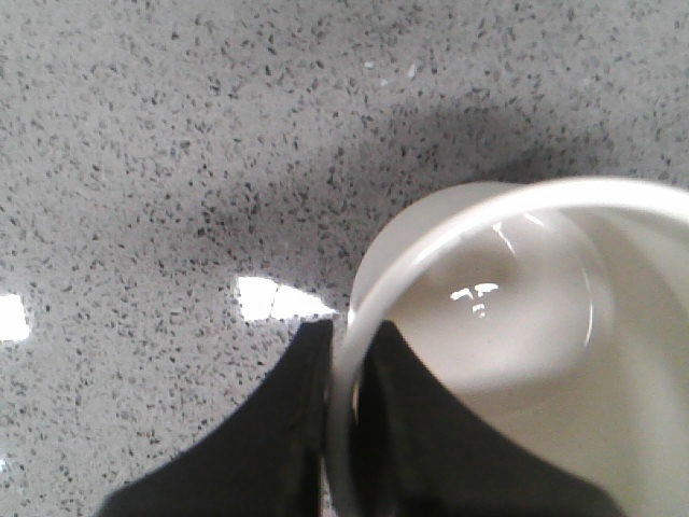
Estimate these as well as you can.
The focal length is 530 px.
which of pixel (531, 284) and pixel (649, 364) does the camera see from farther away
Answer in a sentence.
The farther one is pixel (531, 284).
How far away does pixel (648, 189) sit from the point where this was shot? Tell me briefly.
Approximately 3.9 inches.
I want to know how far pixel (352, 411) is from the camera. Answer in a sentence.
The depth is 4.0 inches.
Is the distance from the camera to pixel (234, 435) smaller than the distance from the camera to pixel (257, 17)? Write 1 for yes and 0 for no.
1
Camera-to-pixel (524, 422) range? Answer in a sentence.
That's 7.1 inches.
What's the distance between pixel (524, 422) and pixel (531, 284)? Tell me briefly.
Somewhere around 1.8 inches.
